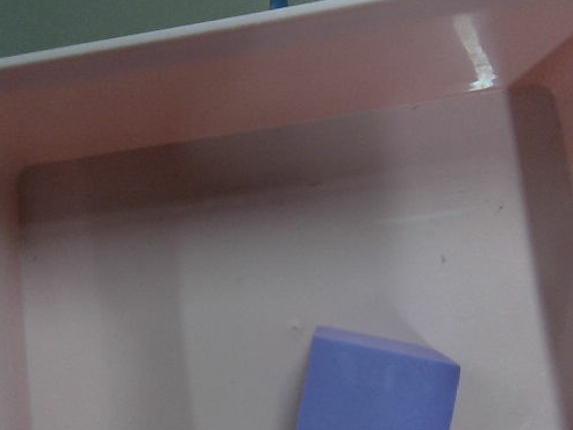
The scene depth at point x=324, y=137 is 296 millimetres.
The estimated depth of point x=250, y=223 from the camera is 293 millimetres.
From the lens, point x=226, y=303 is about 287 millimetres away.
The depth of point x=465, y=108 minus the depth of point x=95, y=72 comes out to 67 millimetres.
